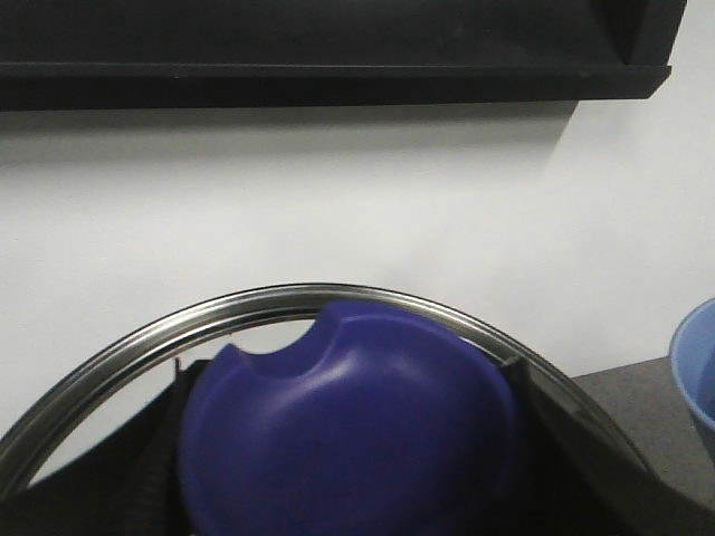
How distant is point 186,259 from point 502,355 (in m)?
0.237

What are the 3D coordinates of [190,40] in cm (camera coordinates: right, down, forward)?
(-8.4, -10.3, 27.9)

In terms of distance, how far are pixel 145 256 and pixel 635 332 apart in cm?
50.5

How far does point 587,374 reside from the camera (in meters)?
0.595

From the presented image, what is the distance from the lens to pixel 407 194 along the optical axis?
16.88 inches

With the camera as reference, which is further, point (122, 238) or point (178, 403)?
point (122, 238)

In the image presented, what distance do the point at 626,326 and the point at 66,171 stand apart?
544mm

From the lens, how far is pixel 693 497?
0.452 m

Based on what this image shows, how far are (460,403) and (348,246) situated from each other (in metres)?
0.331

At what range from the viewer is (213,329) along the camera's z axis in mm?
203

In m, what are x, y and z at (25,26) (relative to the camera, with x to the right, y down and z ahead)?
(-0.154, -0.102, 0.257)

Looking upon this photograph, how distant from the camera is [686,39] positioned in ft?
1.523

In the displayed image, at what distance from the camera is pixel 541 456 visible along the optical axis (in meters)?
0.087

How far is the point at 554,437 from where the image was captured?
0.082 metres

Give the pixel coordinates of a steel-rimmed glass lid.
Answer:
(279, 300)

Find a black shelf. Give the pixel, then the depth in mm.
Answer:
[334,50], 306 mm

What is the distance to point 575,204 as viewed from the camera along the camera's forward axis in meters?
0.496

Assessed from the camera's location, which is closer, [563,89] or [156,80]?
[156,80]

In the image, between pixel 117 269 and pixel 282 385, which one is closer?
pixel 282 385
